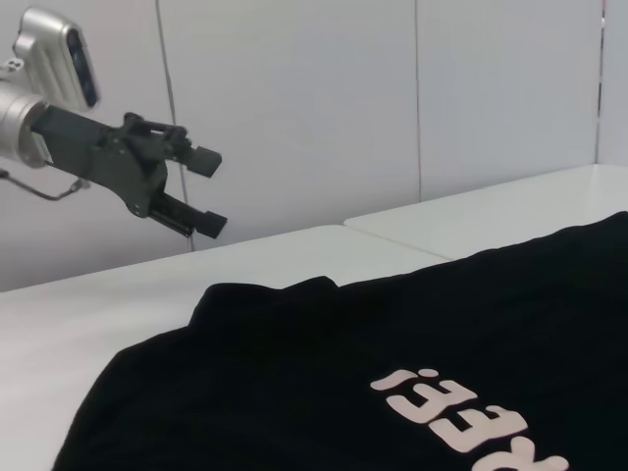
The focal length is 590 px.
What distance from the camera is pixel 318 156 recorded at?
0.915 meters

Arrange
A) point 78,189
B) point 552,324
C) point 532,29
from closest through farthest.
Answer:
point 552,324
point 78,189
point 532,29

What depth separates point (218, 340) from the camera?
0.493 metres

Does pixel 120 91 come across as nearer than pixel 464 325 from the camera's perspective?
No

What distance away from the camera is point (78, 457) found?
1.162 feet

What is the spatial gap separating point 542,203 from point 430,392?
589 millimetres

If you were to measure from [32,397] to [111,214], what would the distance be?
0.388 meters

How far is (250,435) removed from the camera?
0.368 meters

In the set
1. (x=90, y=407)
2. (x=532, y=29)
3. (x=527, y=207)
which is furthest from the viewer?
(x=532, y=29)

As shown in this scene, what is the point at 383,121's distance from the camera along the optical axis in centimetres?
95.2

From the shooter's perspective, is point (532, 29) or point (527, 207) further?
point (532, 29)

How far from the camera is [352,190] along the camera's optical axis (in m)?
0.955

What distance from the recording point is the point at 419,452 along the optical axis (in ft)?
1.113

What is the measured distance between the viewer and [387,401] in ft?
1.299

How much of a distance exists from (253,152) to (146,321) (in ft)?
1.201

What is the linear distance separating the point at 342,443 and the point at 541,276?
33.3 centimetres

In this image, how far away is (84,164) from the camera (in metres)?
0.534

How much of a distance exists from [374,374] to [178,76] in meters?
0.538

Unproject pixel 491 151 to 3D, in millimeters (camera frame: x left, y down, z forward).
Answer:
(-304, -152, 1060)

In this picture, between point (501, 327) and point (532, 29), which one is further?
point (532, 29)

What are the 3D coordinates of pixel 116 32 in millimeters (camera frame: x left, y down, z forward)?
(257, -259, 759)

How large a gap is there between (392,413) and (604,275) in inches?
12.72

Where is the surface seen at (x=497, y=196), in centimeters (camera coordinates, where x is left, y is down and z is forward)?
(-29.1, -6.6, 97.5)
